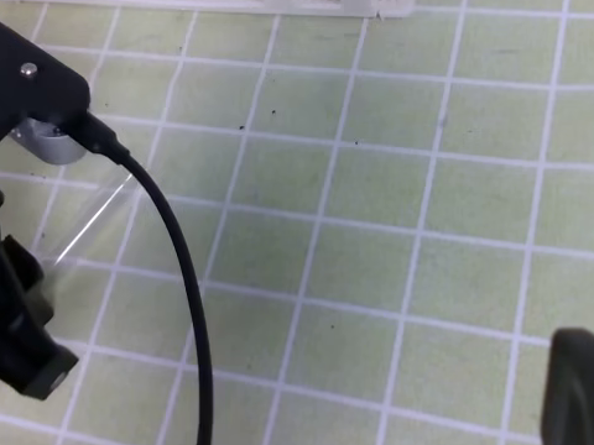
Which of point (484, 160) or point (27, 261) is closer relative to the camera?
point (484, 160)

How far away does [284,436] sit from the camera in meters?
0.317

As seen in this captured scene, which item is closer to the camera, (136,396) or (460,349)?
(460,349)

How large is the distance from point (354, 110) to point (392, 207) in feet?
0.179

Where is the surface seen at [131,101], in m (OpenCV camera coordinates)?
(-0.086, -0.063, 0.397)

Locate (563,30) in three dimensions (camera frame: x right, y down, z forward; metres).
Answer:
(0.124, -0.090, 0.351)

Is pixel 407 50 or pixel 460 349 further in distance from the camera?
pixel 407 50

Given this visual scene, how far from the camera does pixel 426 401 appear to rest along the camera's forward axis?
0.308 m

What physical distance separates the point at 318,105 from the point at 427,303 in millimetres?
113

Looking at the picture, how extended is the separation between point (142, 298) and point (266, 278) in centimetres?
6.1

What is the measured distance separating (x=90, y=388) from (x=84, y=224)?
0.270ft

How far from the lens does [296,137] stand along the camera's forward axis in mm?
366

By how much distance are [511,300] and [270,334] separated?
10.5 cm

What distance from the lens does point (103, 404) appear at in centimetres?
34.2

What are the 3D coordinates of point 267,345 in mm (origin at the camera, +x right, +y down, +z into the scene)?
(-13, 55, 333)

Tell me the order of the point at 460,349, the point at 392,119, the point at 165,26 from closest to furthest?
the point at 460,349, the point at 392,119, the point at 165,26

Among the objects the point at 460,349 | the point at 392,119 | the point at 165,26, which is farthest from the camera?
the point at 165,26

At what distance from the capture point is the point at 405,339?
31.9 centimetres

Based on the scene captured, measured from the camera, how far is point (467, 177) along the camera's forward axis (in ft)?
1.108

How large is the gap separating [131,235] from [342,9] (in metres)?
0.153

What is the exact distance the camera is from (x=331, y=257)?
1.116ft

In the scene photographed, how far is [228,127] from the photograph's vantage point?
0.377 meters

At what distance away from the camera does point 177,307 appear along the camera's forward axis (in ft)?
1.148
